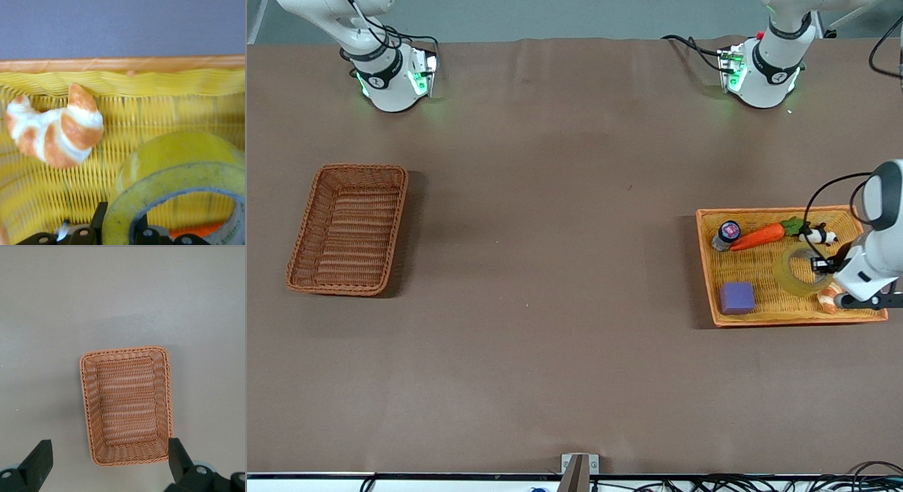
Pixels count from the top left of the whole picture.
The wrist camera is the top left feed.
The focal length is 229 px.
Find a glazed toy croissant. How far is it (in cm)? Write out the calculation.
Location: (58, 132)
Edges: (11, 138), (103, 118)
Size in pixels = sqrt((103 - 11)**2 + (138 - 118)**2) = 94 px
Real size ~ 9.8 cm
Distance = focal length * real size / size in pixels = 229 * 9.8 / 94 = 23.9 cm
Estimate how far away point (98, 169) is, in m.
0.283
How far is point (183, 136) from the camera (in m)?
0.146
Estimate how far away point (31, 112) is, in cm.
23.5
